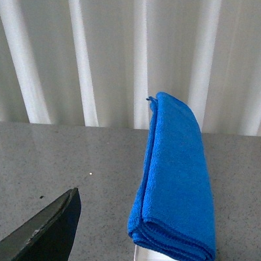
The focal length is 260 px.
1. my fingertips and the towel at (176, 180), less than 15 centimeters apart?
no
